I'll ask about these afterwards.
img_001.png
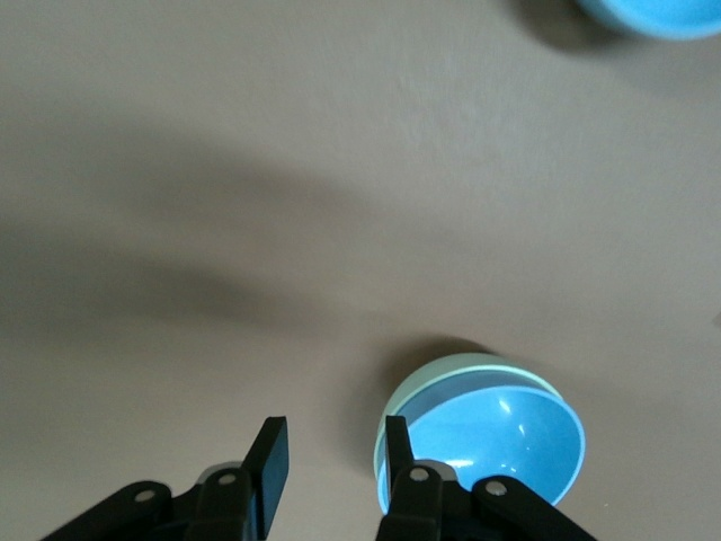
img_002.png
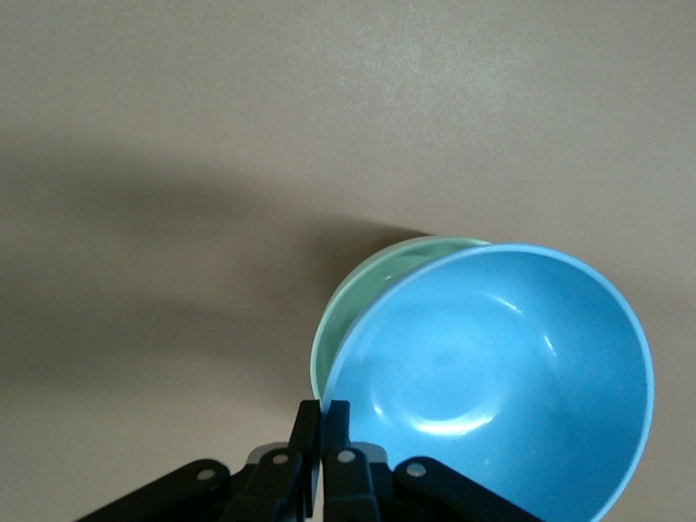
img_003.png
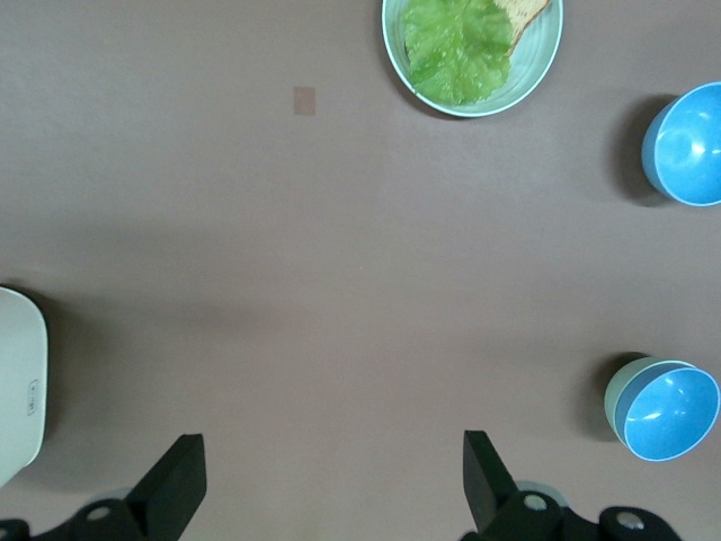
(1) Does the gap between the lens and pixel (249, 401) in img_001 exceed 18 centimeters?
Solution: Yes.
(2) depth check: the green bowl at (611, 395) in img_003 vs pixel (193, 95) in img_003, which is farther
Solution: The green bowl at (611, 395) in img_003 is further.
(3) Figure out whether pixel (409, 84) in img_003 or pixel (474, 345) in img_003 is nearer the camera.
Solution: That would be pixel (409, 84) in img_003.
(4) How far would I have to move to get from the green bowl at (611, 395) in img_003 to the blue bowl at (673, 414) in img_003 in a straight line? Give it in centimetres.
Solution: Best guess: 10.1 centimeters.
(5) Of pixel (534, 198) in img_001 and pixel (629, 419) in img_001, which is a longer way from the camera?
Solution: That's pixel (629, 419) in img_001.
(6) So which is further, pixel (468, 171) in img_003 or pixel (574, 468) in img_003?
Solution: My answer is pixel (574, 468) in img_003.
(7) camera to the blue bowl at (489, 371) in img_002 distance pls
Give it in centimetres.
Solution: About 19.0 centimeters.
